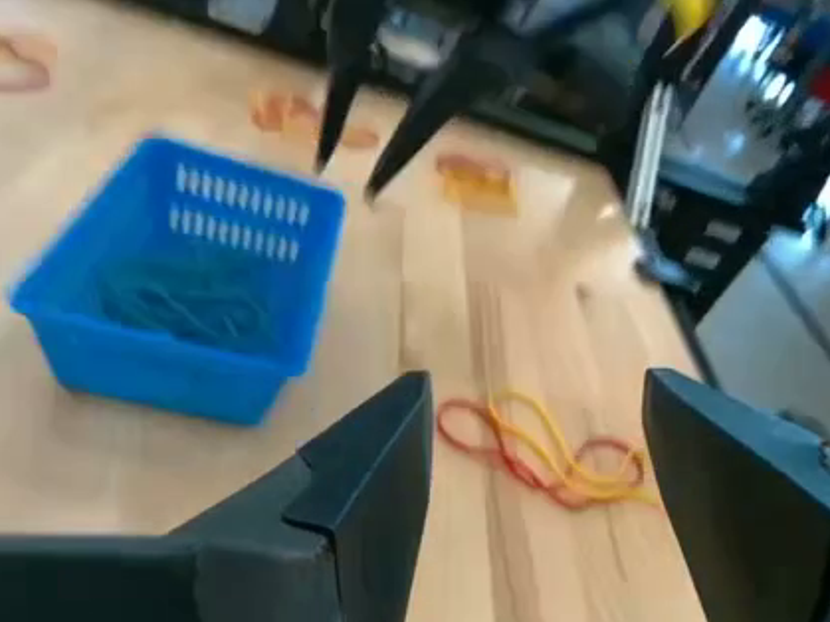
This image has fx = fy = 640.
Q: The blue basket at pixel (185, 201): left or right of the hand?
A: Pretty sure it's left.
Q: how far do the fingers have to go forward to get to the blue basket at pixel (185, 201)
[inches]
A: Looks like 10.5 in.
